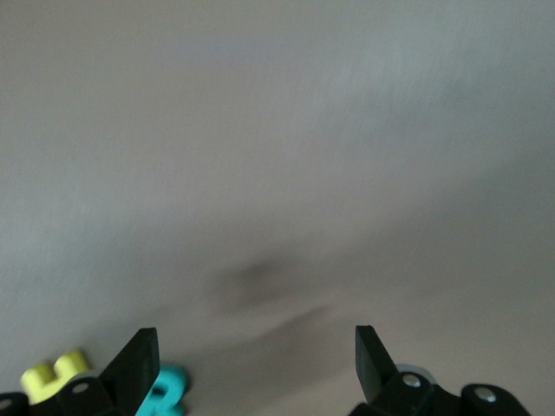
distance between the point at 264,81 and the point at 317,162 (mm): 52
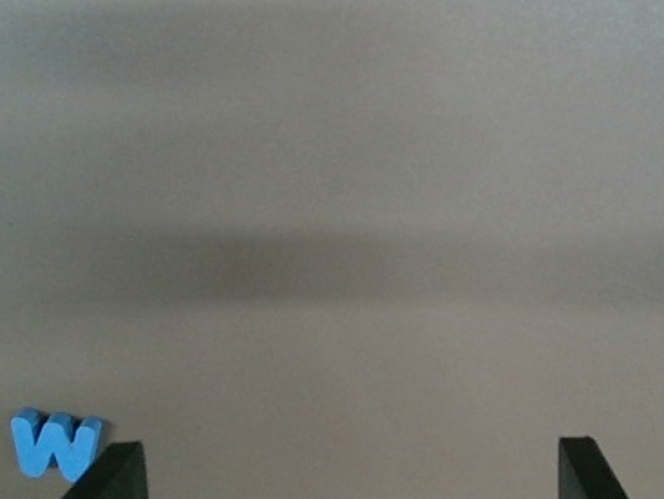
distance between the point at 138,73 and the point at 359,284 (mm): 124
